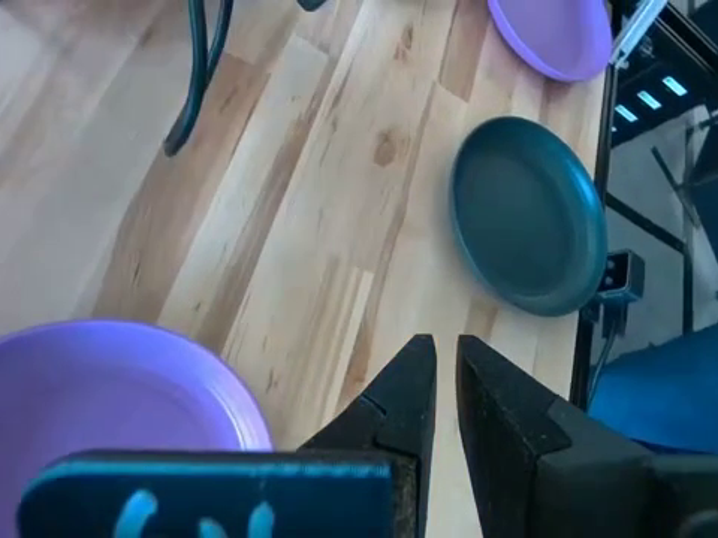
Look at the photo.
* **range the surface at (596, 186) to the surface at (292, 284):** 38.8 cm.
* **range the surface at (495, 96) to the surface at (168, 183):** 33.9 cm.
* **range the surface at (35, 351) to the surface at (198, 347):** 8.0 cm.
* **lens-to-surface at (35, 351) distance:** 27.2 cm.
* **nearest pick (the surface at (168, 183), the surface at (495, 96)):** The surface at (168, 183).
